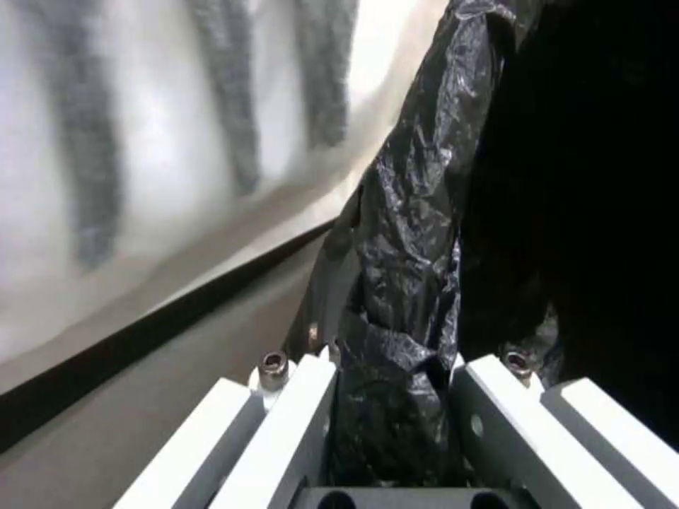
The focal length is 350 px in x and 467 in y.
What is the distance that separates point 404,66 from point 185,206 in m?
0.175

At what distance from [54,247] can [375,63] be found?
0.180m

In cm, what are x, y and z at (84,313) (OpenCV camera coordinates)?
(-10.8, 1.8, 14.4)

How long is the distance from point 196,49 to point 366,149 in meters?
0.145

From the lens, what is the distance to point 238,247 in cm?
20.8

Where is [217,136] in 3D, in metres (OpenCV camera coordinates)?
(-0.055, -0.040, 0.153)

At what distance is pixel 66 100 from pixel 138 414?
22.6 centimetres

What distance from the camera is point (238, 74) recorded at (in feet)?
0.497

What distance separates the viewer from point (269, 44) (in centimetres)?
15.8

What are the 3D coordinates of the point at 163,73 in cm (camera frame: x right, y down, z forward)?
(-6.6, -5.1, 12.8)

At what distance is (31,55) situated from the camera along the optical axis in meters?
0.099

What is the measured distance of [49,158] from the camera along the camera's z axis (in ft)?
0.359

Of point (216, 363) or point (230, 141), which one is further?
point (216, 363)

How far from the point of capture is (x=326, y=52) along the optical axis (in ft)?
0.603

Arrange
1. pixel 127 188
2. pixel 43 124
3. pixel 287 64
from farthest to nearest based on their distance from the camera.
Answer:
1. pixel 287 64
2. pixel 127 188
3. pixel 43 124

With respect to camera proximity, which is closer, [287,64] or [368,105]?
[287,64]

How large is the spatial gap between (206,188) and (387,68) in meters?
0.139

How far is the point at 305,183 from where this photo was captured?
211mm

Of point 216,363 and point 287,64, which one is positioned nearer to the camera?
point 287,64

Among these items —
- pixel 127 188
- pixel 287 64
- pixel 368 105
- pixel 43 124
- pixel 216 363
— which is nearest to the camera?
pixel 43 124

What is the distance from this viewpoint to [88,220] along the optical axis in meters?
0.124

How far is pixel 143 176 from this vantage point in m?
0.134

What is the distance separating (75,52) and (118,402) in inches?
8.60
